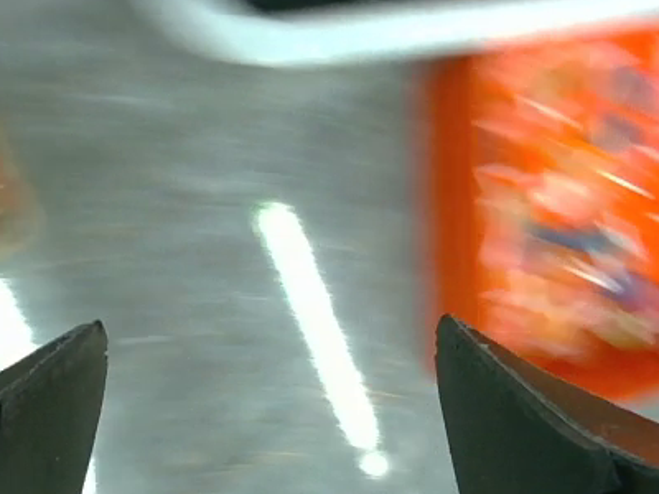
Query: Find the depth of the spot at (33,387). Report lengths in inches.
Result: roughly 4.0 inches
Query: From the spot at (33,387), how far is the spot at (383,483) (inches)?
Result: roughly 11.2 inches
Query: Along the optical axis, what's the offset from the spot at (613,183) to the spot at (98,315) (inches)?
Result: roughly -3.4 inches
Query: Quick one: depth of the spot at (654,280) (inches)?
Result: roughly 15.6 inches
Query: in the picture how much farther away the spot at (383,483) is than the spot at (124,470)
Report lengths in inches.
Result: roughly 2.1 inches
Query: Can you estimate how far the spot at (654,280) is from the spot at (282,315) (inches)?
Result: roughly 9.0 inches
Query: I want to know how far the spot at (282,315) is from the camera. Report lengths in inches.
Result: roughly 12.7 inches
